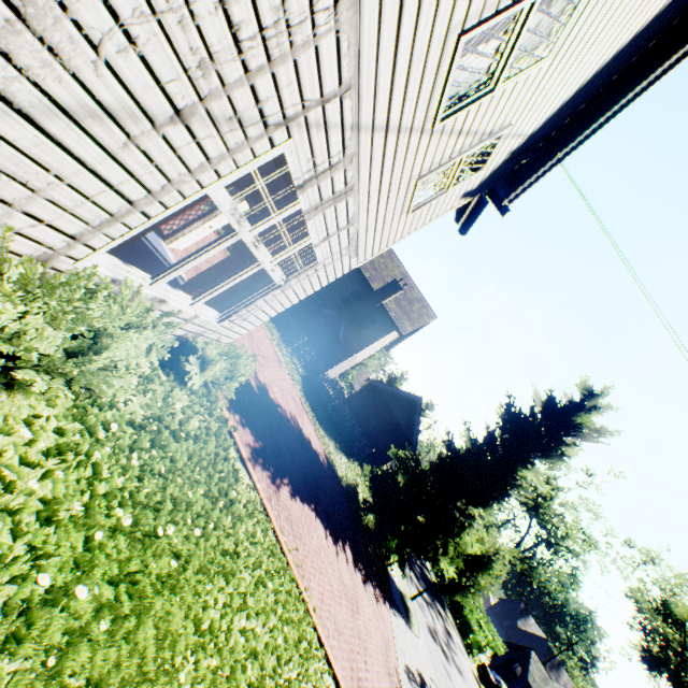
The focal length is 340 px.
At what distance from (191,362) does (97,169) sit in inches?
133

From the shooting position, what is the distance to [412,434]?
23703 millimetres

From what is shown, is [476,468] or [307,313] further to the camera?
[307,313]

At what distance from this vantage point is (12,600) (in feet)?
6.07

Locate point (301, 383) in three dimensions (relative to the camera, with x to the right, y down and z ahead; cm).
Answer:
(-245, 226, 1984)

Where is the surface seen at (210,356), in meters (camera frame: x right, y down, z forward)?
(-2.16, 0.20, 5.55)

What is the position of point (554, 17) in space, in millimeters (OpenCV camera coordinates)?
(2217, -3442, 3629)

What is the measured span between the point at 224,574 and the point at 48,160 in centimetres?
472

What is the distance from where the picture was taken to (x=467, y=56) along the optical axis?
3.49 m

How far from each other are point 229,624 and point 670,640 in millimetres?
27627

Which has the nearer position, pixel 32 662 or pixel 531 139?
pixel 32 662

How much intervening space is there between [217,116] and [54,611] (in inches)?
129

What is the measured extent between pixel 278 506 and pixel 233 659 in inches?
146

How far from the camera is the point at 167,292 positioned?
4.11m

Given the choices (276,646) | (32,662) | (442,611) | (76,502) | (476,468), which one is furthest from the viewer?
(442,611)

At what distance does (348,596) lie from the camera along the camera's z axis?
9953mm

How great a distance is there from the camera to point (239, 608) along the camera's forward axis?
179 inches

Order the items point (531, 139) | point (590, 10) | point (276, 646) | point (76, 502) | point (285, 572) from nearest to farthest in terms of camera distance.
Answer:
point (76, 502) < point (590, 10) < point (276, 646) < point (531, 139) < point (285, 572)

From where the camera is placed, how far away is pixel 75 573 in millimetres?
2234

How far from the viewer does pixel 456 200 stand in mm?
6598

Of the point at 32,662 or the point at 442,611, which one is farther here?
the point at 442,611

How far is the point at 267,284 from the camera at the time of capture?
18.7 feet

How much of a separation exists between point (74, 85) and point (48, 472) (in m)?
2.28
